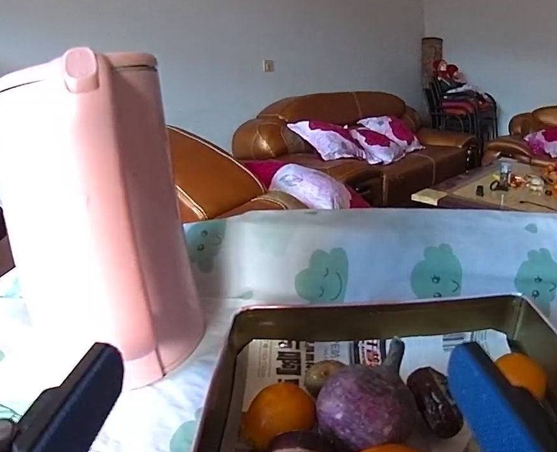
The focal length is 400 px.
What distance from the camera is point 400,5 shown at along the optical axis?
146.53 inches

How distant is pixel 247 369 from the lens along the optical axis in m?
0.246

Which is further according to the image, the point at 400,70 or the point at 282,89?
the point at 400,70

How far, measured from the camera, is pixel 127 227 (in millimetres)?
167

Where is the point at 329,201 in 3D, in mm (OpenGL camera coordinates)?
(174, 83, -1344)

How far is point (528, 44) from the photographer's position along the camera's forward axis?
3299 mm

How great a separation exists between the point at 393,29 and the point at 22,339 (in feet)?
14.208

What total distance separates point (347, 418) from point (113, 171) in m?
0.152

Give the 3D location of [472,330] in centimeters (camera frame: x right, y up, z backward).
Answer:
(13.8, -7.4, -24.9)

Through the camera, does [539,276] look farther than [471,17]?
No

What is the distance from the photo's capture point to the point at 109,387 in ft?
0.292

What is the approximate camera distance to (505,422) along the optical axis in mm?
68

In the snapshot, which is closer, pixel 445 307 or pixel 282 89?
pixel 445 307

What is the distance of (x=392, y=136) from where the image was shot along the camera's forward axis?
288.5cm

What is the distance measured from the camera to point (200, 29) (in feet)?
7.727

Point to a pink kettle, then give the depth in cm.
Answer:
(90,206), 15.5 cm

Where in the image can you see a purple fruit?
(366, 407)

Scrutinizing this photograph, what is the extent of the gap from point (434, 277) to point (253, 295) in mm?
158

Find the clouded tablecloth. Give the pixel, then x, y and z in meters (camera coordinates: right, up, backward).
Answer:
[488,258], at (0.178, -0.027, -0.299)

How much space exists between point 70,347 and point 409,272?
0.264 m
